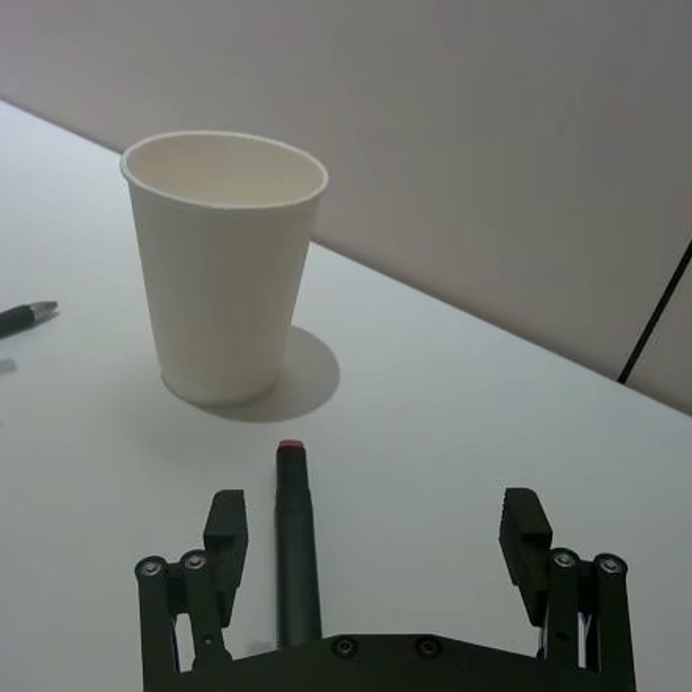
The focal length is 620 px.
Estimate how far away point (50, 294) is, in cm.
37.2
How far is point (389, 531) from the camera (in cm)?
27.0
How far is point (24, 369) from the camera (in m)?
0.314
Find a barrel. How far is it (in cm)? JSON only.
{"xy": [295, 551], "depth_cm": 23.9}
